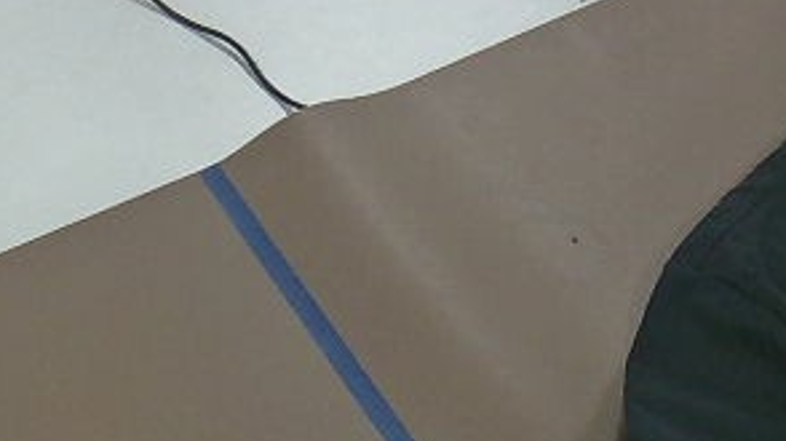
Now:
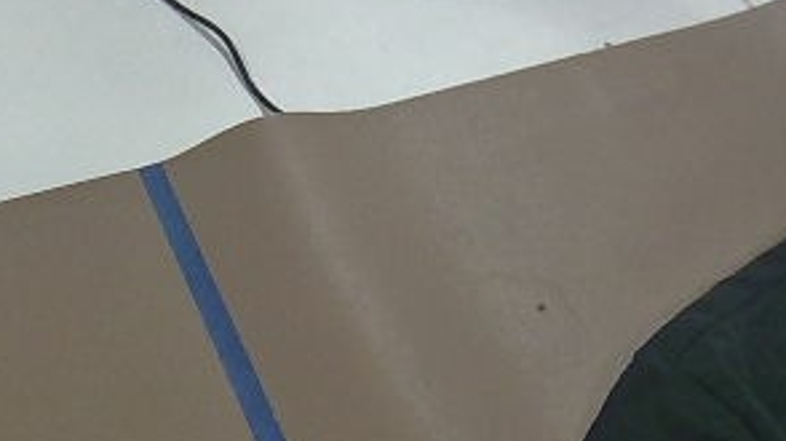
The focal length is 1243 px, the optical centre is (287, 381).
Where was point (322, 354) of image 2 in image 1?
[393, 305]
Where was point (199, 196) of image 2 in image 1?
[257, 188]
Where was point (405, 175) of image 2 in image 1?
[435, 141]
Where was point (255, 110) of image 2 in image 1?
[278, 108]
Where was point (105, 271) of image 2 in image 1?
[192, 262]
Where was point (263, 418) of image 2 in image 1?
[353, 367]
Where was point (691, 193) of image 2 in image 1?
[689, 120]
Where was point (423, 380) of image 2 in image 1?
[485, 315]
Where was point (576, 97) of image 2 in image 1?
[573, 50]
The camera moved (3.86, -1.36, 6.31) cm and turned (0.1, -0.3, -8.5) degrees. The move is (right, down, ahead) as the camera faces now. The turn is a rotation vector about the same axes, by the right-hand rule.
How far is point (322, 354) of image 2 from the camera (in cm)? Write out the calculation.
Match in image 1: (393, 305)
Lens distortion: small
Corrected for the turn = (393, 305) rotated by (-0.1, 0.3, 8.5) degrees = (409, 324)
Shift in x = 409 − 322 = 87 px
Pixels from centre = 409 − 287 = 122 px
Depth = (focal length × move right − pixels from centre × move ahead) / shift = (1243 × 3.86 − 122 × 6.31) / 87 = (4797.98 − 769.82) / 87 = 4028.16 / 87 = 46.3 cm
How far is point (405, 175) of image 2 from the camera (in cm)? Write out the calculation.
Match in image 1: (435, 141)
Lens distortion: small
Corrected for the turn = (435, 141) rotated by (-0.1, 0.3, 8.5) degrees = (475, 168)
Shift in x = 475 − 405 = 70 px
Pixels from centre = 475 − 287 = 188 px
Depth = (focal length × move right − pixels from centre × move ahead) / shift = (1243 × 3.86 − 188 × 6.31) / 70 = (4797.98 − 1186.28) / 70 = 3611.7 / 70 = 51.6 cm
